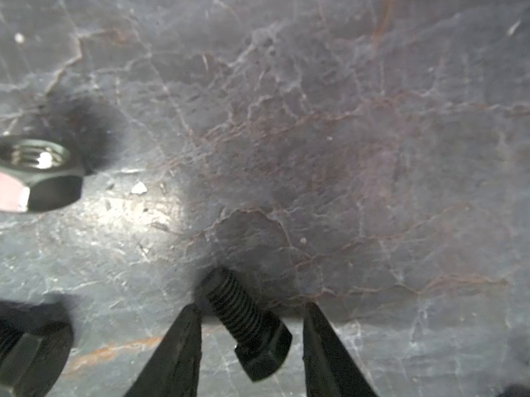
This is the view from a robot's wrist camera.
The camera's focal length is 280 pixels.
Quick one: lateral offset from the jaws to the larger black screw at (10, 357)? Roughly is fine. 74 millimetres left.
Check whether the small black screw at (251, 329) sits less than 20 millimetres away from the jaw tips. Yep.
